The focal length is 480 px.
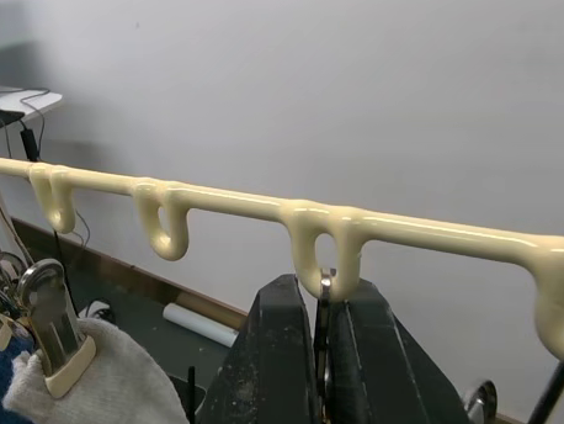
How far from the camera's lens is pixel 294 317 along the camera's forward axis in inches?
3.00

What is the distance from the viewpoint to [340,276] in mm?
83

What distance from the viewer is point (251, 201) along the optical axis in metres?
0.089

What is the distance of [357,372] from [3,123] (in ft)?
3.511

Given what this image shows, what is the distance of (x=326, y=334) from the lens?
0.271 ft

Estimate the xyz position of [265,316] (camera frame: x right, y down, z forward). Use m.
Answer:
(-0.003, 0.017, 0.077)

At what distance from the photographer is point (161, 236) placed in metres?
0.098

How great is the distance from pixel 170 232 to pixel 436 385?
0.186 feet

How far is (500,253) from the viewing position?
7.2 cm

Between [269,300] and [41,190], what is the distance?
63 millimetres

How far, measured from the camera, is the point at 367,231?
0.259 ft

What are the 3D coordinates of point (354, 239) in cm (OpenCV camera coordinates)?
(1.2, 0.5, 8.0)

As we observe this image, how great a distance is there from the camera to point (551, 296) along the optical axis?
0.236 feet

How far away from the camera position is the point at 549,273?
7.0 centimetres

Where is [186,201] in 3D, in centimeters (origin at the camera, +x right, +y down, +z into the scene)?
(-1.8, -0.2, 8.9)
